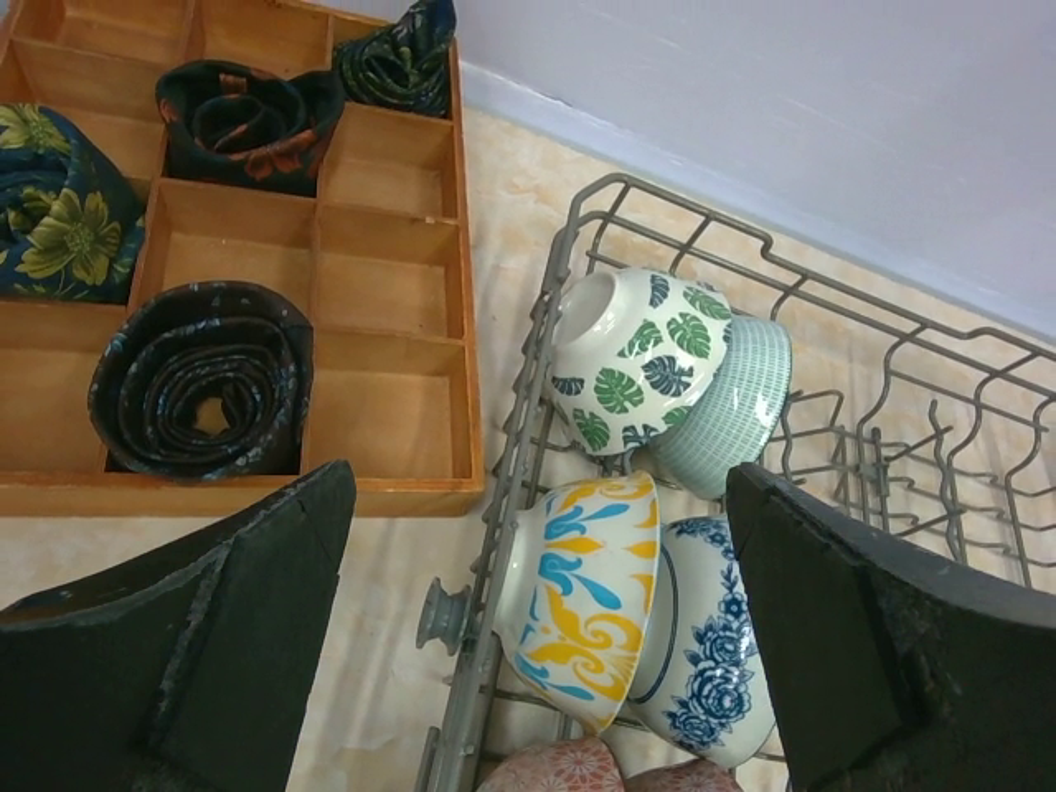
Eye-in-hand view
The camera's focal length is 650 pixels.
How far off is the orange-brown wooden compartment tray located at x=368, y=254 from the leaf bowl located at x=639, y=334? Answer: 19.1 cm
I need the width of the leaf bowl located at x=639, y=334. Answer: Maybe 8.3 cm.
Now determine: the leaf bowl located at x=639, y=334 or the orange-brown wooden compartment tray, which is farther from the camera? Answer: I'd go with the orange-brown wooden compartment tray.
